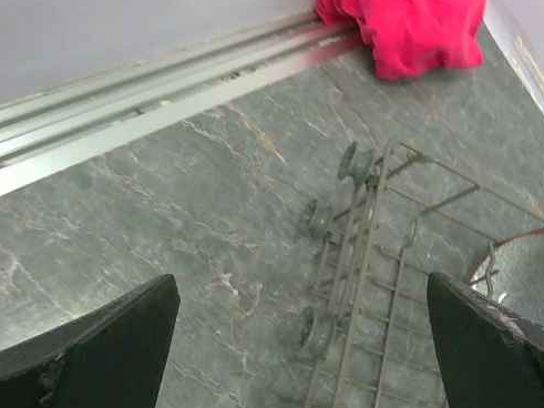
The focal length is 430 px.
- straight-line distance the surface at 21,305 to the surface at 217,269: 12.6 centimetres
- less depth (the surface at 21,305 vs the surface at 203,8): The surface at 21,305
- measured depth of the surface at 217,269: 32.7 centimetres
- the surface at 126,70 distance from viewpoint: 39.5 centimetres
- measured depth of the surface at 416,104: 46.0 centimetres
